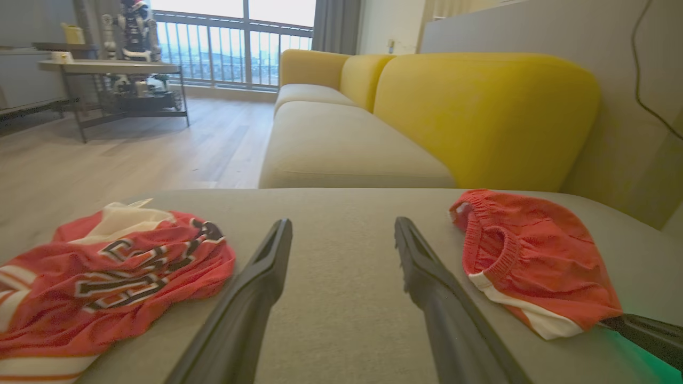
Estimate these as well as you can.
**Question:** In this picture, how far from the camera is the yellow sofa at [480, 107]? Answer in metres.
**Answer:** Roughly 0.743 metres.

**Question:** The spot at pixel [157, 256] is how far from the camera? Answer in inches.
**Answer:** Roughly 8.8 inches.

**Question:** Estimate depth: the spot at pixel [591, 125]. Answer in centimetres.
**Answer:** Roughly 70.4 centimetres.

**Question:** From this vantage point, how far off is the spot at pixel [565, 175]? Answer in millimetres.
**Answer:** Roughly 775 millimetres.

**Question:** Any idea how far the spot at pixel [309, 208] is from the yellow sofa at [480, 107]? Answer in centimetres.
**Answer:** Roughly 62.6 centimetres.

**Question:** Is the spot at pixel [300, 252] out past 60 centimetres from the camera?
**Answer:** No.

